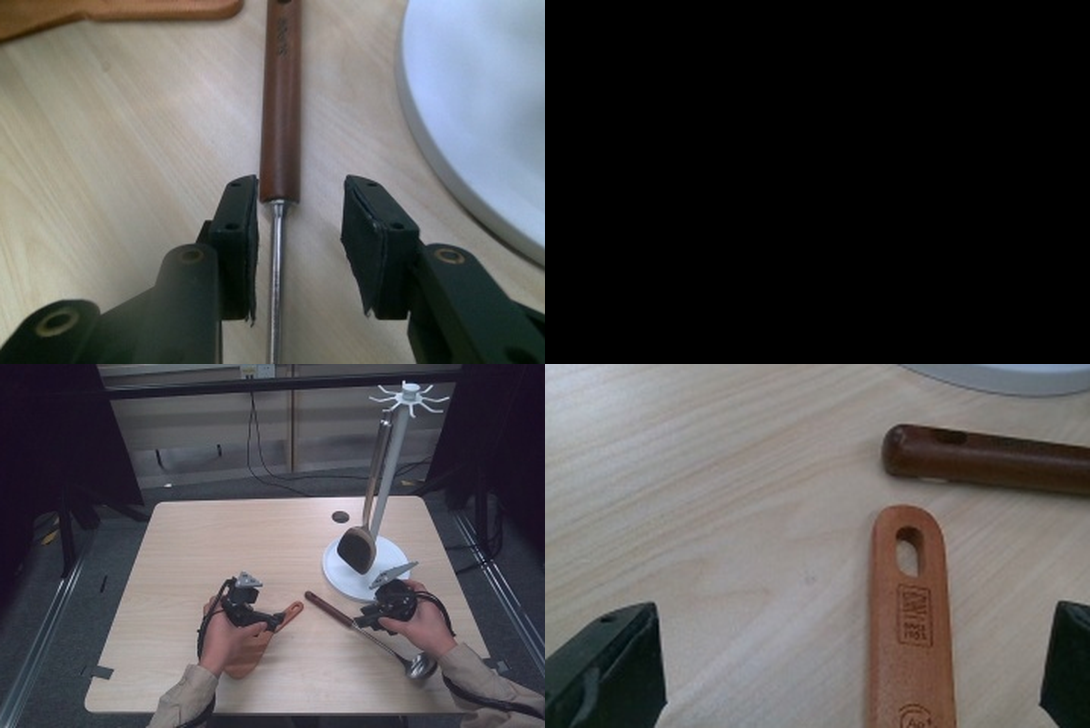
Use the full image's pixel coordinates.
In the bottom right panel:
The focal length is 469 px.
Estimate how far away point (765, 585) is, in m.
0.151
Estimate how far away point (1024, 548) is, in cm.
17.4
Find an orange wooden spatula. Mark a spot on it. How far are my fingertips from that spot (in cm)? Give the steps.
Where the fingertips would meet: at (845, 627), depth ≈ 11.4 cm
Orange wooden spatula: at (910, 694), depth ≈ 13.2 cm
Ahead = object depth - fingertip depth = 13.2 - 11.4 = 1.8 cm
Right of the fingertips ≈ 2.0 cm
Down from the fingertips ≈ 2.0 cm
Straight-line distance = sqrt(ahead^2 + right^2 + down^2) = sqrt(1.8^2 + 2.0^2 + 2.0^2) = 3.4 cm
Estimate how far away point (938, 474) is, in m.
0.176
